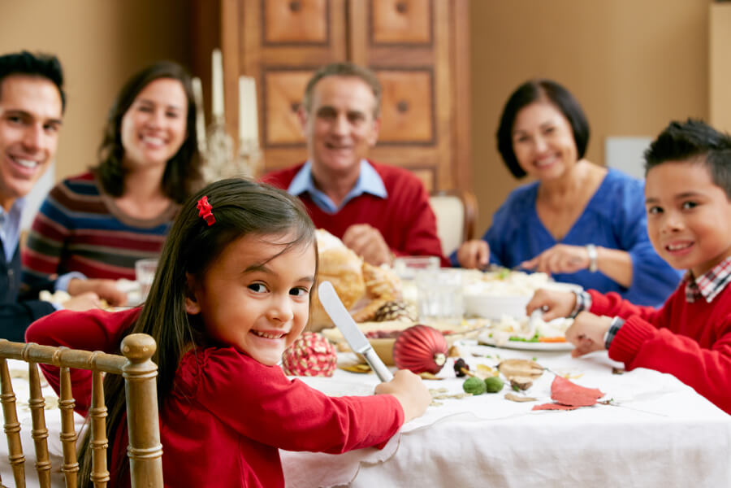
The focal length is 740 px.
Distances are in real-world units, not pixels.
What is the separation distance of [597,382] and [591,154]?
143 inches

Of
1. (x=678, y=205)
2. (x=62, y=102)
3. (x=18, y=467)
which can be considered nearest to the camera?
(x=18, y=467)

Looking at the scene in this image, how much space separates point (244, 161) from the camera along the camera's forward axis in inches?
109

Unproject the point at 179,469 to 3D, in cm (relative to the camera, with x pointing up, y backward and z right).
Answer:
(-24, -78, -20)

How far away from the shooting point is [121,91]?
8.16 ft

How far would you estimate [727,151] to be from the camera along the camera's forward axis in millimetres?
1312

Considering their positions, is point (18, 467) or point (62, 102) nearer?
point (18, 467)

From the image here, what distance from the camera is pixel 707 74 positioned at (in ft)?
13.9

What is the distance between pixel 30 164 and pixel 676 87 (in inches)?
144

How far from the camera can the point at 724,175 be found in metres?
1.30

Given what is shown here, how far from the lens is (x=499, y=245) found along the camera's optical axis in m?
2.61

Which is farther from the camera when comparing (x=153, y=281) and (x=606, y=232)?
(x=606, y=232)

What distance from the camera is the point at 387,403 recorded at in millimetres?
847

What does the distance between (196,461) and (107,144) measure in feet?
6.27

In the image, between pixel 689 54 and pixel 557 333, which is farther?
pixel 689 54

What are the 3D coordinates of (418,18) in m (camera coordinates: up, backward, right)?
(1.18, -3.87, 0.28)

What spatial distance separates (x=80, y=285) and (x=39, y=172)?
35 cm

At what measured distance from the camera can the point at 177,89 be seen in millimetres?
2475

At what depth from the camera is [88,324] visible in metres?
0.93

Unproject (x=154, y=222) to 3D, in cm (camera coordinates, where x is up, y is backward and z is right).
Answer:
(7, -238, -68)

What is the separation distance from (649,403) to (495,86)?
392 cm

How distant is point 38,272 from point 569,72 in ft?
11.0

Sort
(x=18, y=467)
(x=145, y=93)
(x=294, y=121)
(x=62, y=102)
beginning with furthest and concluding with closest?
(x=294, y=121), (x=145, y=93), (x=62, y=102), (x=18, y=467)
